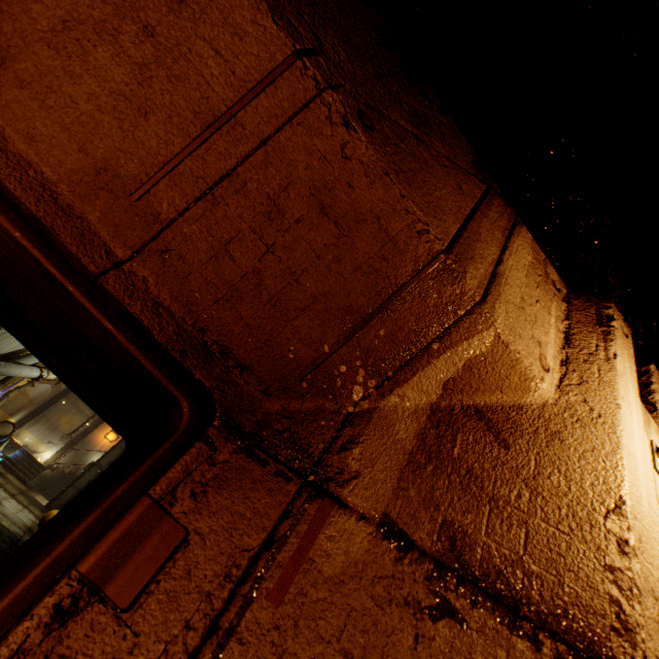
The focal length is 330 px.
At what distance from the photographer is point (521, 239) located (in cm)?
161

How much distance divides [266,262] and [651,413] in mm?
1910

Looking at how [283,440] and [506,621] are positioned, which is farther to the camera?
[283,440]

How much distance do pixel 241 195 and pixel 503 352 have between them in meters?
1.05

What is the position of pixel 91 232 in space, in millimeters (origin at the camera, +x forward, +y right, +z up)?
(1002, -725, 296)

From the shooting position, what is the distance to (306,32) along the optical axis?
106 centimetres

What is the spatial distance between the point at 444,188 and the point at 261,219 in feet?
2.40

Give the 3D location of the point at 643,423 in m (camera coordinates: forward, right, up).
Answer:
(1.33, 1.26, -0.38)

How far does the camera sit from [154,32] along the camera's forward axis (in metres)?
0.96

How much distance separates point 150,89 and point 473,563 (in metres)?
1.60

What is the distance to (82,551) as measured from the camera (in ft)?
2.77

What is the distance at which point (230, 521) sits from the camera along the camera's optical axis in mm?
881

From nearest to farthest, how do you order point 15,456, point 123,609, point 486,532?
1. point 123,609
2. point 486,532
3. point 15,456

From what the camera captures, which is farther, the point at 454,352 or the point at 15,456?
the point at 15,456

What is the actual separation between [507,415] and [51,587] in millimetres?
1372

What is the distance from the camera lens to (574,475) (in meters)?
1.03

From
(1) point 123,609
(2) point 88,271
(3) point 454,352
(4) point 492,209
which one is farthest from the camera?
(4) point 492,209

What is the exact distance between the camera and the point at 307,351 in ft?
3.71

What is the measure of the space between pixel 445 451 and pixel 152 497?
2.84 ft

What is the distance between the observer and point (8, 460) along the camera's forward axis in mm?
20672

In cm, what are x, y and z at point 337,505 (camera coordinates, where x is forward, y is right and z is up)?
(93, 2, -49)

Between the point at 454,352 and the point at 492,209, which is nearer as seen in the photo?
the point at 454,352

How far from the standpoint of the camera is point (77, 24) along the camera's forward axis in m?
0.94
